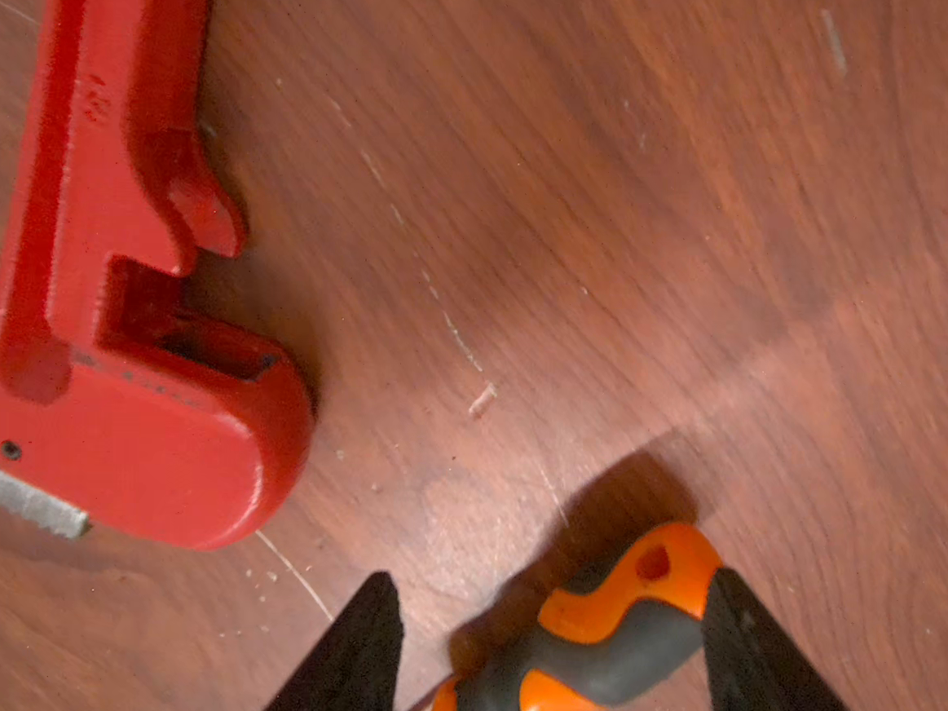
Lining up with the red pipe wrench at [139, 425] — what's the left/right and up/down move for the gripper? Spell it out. Three inches to the left, one inch up.
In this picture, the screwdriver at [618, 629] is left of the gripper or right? Right.
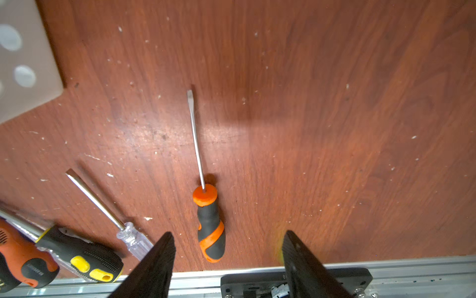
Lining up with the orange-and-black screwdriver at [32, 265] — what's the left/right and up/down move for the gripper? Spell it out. Eight inches to the left, four inches down.
